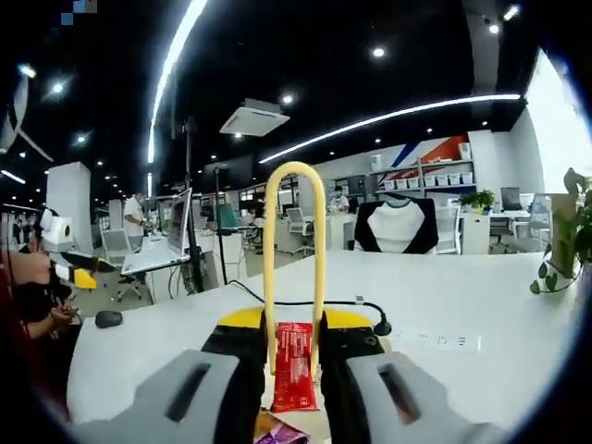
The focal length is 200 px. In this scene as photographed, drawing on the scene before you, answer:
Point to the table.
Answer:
(462, 314)

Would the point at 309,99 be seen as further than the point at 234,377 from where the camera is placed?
Yes

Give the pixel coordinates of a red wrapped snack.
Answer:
(294,365)

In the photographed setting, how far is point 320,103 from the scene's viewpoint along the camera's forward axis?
3.015m

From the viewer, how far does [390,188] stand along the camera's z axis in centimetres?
443.3

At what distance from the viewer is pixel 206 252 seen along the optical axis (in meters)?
2.091

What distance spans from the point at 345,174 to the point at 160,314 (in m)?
5.693

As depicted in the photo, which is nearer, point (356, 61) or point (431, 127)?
point (356, 61)

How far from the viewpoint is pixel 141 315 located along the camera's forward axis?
1.222 ft

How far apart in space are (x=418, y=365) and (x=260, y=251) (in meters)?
4.437

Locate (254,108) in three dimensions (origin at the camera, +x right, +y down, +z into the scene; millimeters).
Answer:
(-568, -1658, 2507)

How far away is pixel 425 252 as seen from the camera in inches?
29.40

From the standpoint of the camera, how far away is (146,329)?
31.4 cm

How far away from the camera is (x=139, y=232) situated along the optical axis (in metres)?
2.505

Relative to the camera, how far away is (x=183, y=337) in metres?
0.319

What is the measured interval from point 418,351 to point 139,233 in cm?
357.6

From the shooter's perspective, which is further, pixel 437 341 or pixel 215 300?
pixel 215 300

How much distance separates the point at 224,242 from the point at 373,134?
443.3 cm

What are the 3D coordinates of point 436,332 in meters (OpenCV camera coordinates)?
(0.268, 0.210, 0.246)
